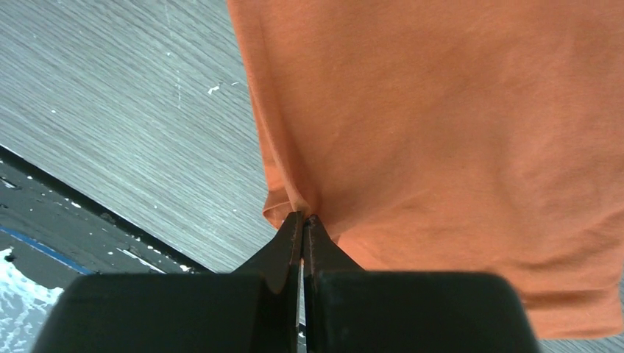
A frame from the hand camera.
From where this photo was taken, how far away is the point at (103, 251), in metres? 0.228 metres
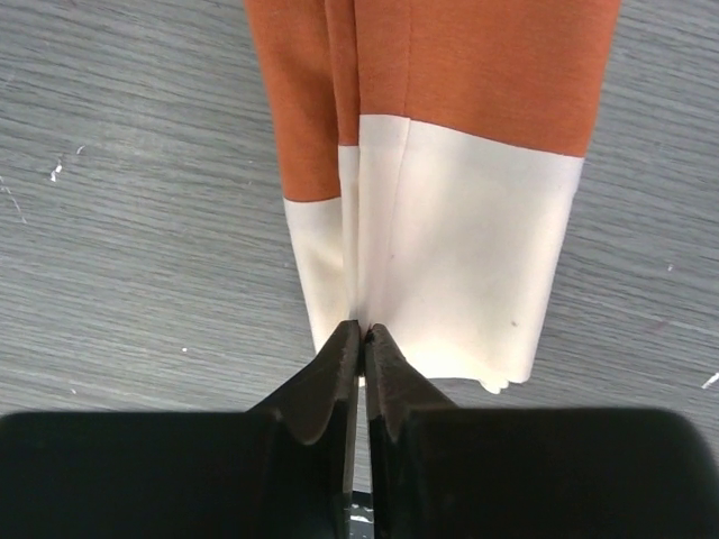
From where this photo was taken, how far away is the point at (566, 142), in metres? 0.131 metres
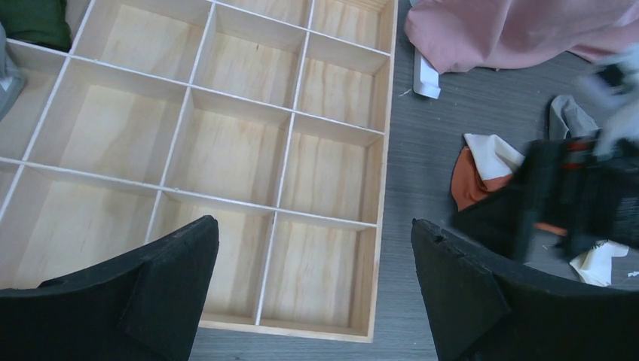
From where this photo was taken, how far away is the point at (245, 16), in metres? 0.366 metres
